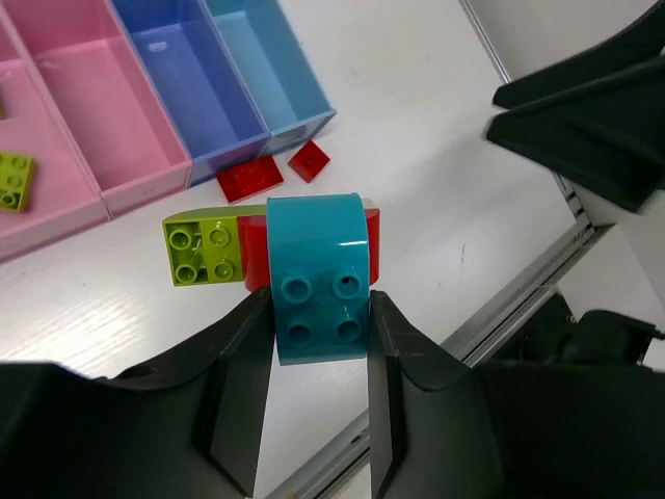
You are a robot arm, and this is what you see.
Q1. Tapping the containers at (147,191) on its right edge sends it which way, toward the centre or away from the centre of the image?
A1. away from the centre

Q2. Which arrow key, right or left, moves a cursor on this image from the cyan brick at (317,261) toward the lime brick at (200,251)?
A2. left

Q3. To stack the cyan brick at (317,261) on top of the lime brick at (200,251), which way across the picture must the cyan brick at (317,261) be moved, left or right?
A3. left

